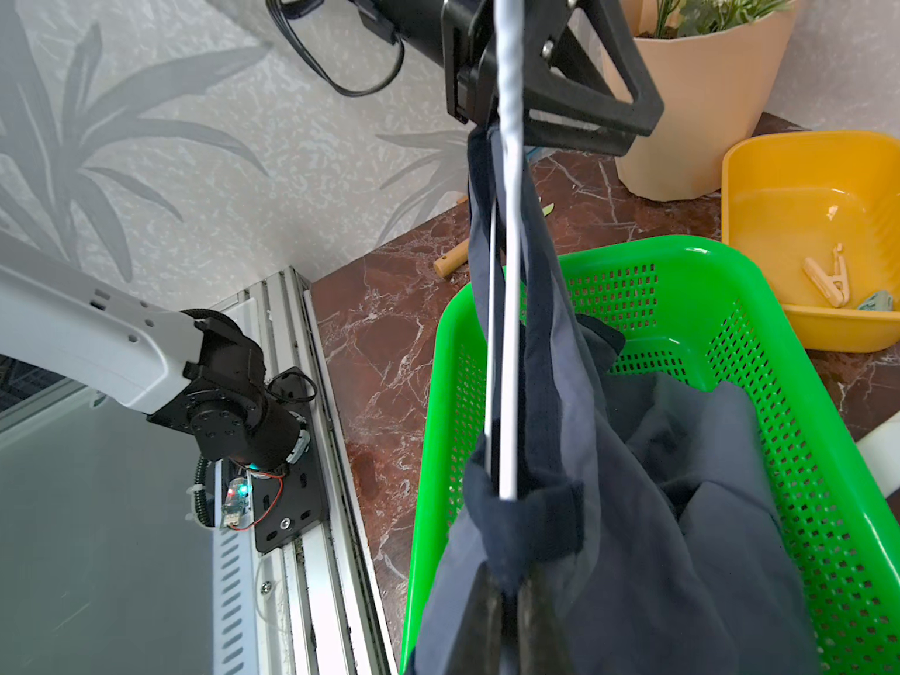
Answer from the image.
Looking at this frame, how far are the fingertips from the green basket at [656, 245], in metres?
0.316 m.

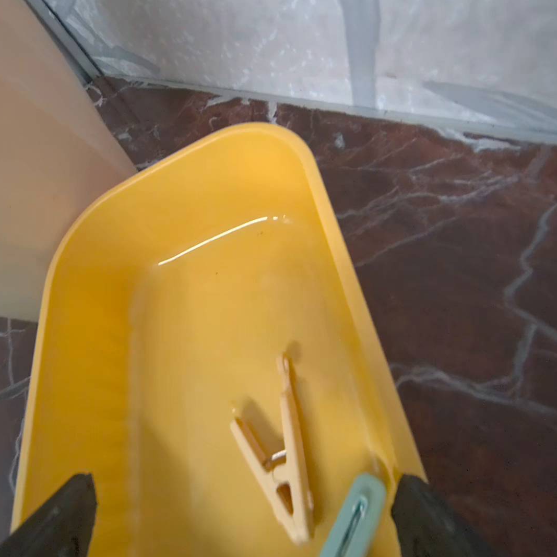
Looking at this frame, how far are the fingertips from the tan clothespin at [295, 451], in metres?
0.071 m.

